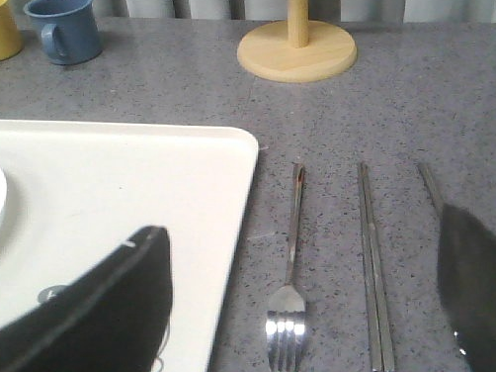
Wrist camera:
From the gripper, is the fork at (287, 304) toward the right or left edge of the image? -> left
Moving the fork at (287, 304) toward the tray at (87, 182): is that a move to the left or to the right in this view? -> left
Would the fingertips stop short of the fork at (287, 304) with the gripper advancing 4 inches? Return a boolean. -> True
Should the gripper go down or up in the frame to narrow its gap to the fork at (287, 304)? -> down
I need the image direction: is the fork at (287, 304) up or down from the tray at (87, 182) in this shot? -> down
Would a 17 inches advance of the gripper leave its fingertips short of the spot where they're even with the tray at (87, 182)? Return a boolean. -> False
